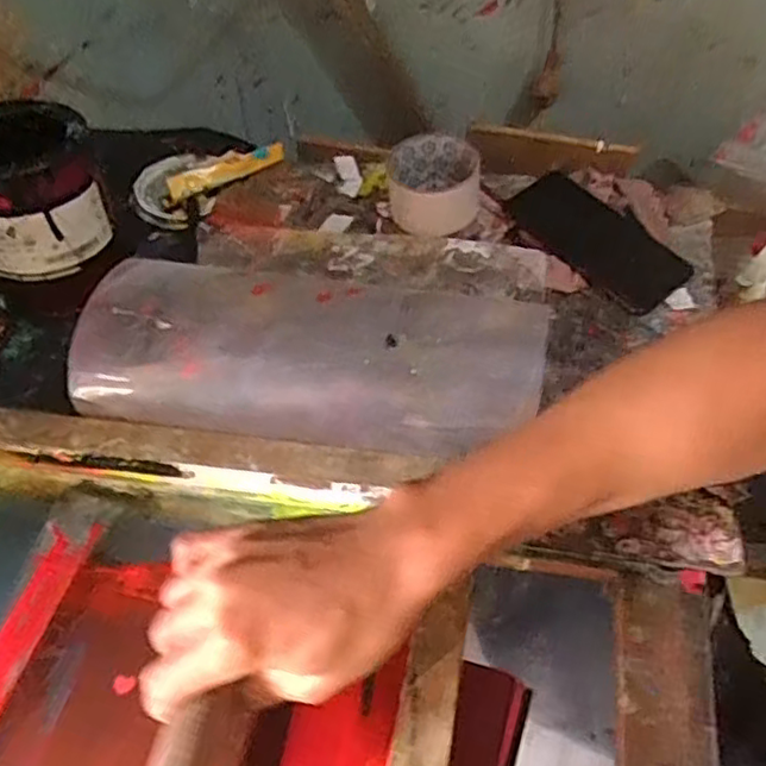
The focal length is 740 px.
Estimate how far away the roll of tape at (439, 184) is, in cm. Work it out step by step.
Edge pixels: (434, 132), (435, 237)
Physical size ≈ 9.4 cm
Apparent size = √((435 - 434)² + (237 - 132)²) = 105 px
Depth = focal length · physical size / apparent size = 740 · 9.4 / 105 = 66.2 cm
